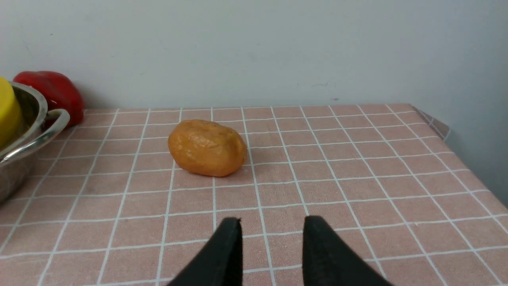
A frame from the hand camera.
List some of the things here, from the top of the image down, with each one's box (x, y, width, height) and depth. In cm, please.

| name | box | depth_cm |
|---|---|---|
| red bell pepper | [13, 71, 71, 57] | 49.2 |
| yellow round object | [0, 77, 22, 72] | 37.4 |
| metal pot | [0, 82, 70, 120] | 35.7 |

